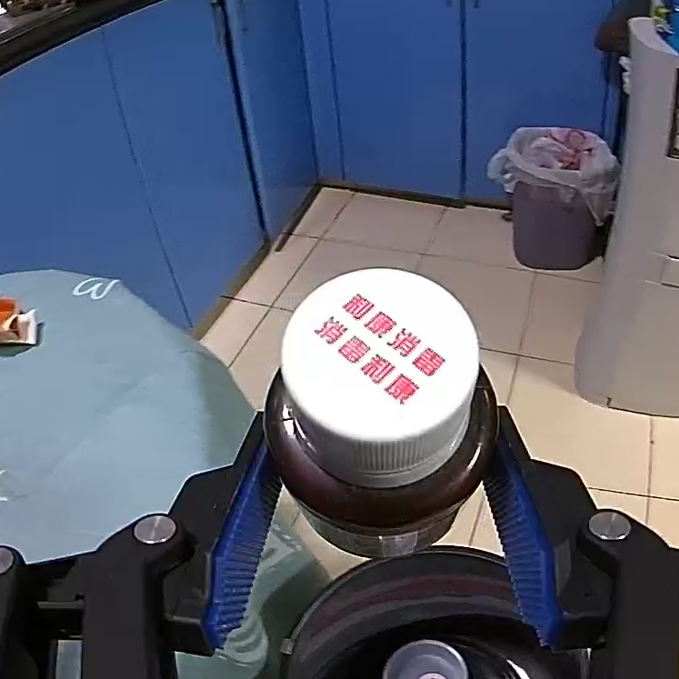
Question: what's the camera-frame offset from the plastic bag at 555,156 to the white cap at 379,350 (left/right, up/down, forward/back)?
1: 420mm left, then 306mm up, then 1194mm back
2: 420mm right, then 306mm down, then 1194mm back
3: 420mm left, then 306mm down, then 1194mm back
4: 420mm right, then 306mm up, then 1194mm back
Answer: 3

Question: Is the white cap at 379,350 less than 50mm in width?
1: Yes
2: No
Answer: 1

